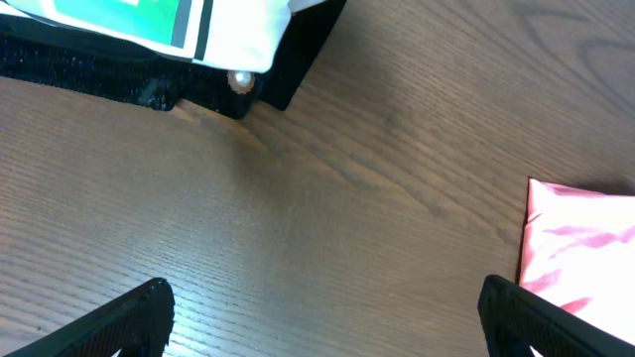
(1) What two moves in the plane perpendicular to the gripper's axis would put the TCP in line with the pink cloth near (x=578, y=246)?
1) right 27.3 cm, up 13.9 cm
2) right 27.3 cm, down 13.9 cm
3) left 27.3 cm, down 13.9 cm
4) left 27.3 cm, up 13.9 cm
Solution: 2
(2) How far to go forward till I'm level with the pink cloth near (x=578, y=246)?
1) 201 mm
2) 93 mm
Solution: 1
